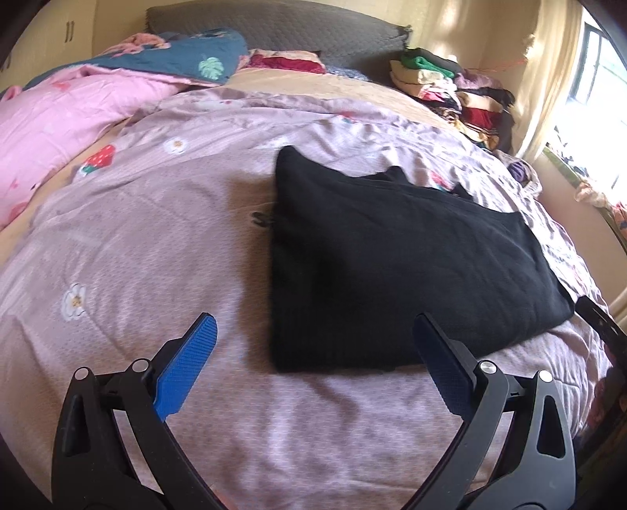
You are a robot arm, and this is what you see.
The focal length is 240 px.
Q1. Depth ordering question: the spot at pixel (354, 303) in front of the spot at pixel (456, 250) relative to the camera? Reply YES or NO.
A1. YES.

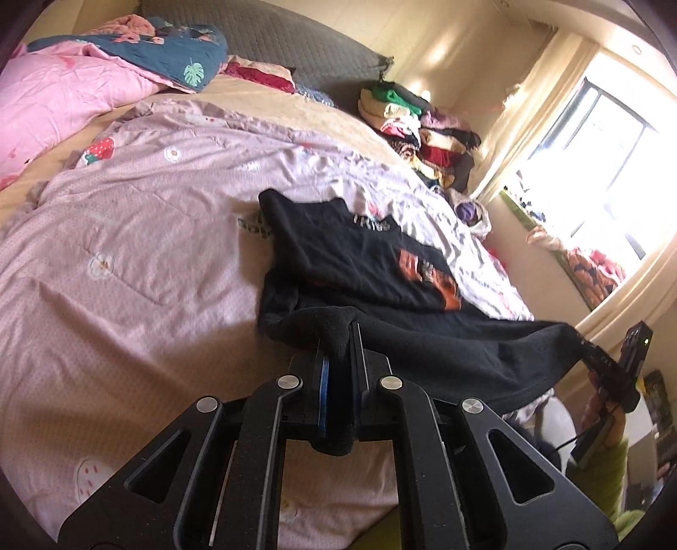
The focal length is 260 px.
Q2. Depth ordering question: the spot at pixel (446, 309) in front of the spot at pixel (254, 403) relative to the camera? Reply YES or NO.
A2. NO.

